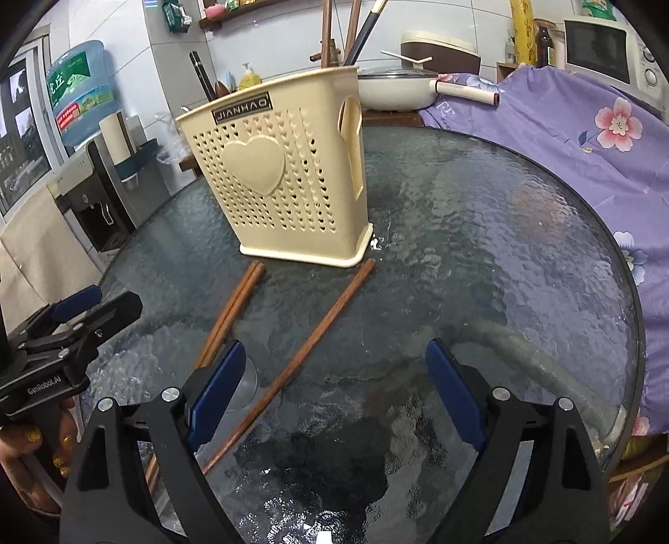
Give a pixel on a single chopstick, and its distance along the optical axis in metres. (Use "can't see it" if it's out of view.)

(x=318, y=335), 0.173 metres

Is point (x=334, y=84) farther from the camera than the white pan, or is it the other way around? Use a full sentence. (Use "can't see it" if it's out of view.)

Comparing how far point (x=334, y=84) and the white pan are from the camera, the farther is the white pan.

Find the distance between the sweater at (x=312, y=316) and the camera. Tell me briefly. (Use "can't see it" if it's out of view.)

can't see it

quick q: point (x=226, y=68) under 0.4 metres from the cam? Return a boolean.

False

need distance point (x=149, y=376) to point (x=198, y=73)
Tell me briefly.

Going straight from point (x=149, y=376) to point (x=198, y=73) covers 0.287 metres.

